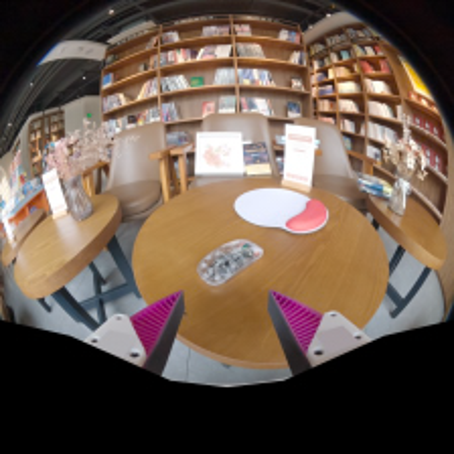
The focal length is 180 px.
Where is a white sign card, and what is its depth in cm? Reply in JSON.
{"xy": [215, 153], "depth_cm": 104.0}
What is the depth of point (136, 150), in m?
1.07
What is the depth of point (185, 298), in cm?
24.2
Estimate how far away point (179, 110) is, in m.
1.82
